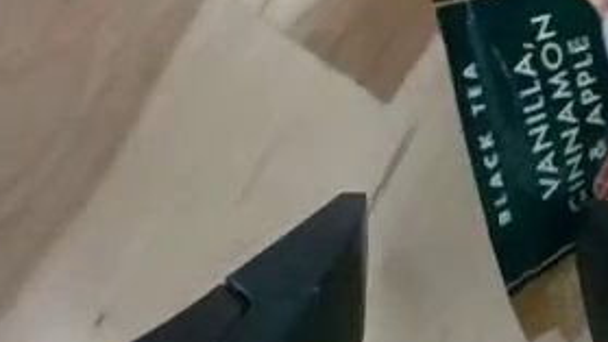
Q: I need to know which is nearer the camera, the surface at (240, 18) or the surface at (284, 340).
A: surface at (284, 340)
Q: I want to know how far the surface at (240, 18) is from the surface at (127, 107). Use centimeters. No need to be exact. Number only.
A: 2
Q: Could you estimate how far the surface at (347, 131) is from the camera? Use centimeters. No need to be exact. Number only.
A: 11
